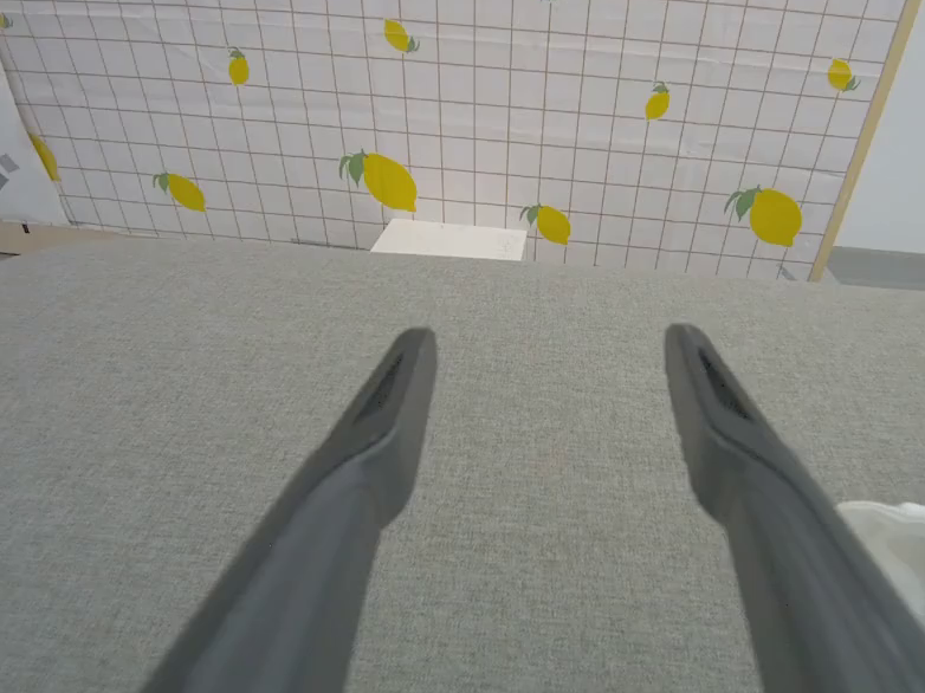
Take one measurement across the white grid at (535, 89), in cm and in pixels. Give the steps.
Actual size: about 116.2 cm
Edge pixels: (13, 89), (878, 89)
Apparent size = 878 - 13 = 865 px
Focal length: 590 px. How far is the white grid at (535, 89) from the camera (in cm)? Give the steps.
Depth = focal length * actual size / apparent size = 590 * 116.2 / 865 = 79.3 cm
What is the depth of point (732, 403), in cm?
9.1
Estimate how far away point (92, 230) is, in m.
0.915
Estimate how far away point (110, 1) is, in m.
0.730
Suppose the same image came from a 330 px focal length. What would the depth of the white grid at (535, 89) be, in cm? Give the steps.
Depth = focal length * actual size / apparent size = 330 * 116.2 / 865 = 44.3 cm
